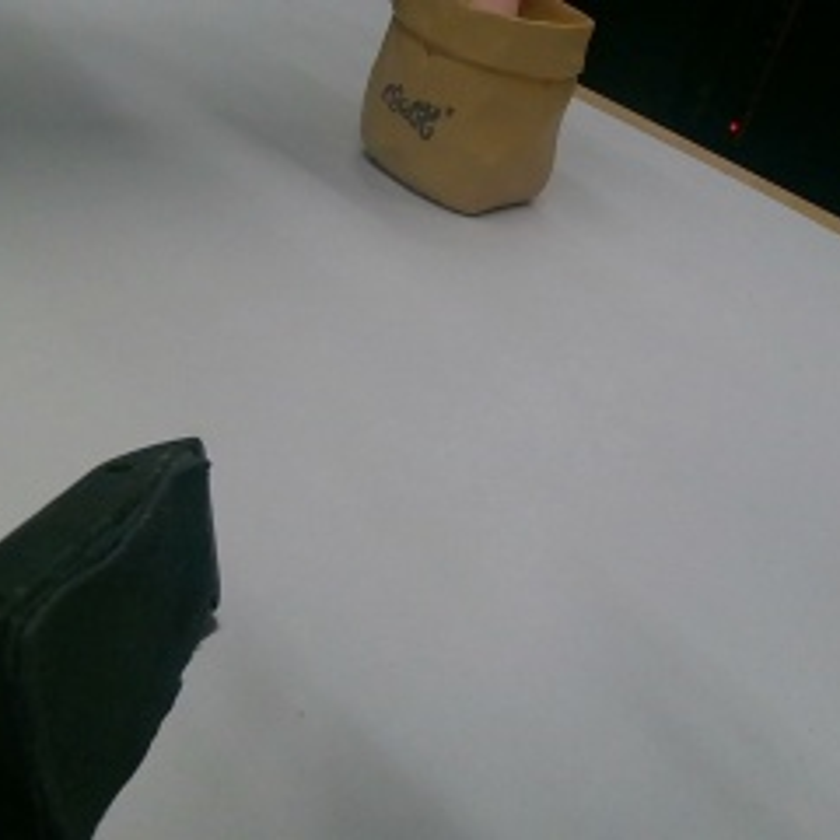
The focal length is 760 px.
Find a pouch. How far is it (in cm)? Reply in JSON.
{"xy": [474, 106], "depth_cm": 28.8}
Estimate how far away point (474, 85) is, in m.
0.283
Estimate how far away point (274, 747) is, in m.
0.130
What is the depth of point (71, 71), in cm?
33.4
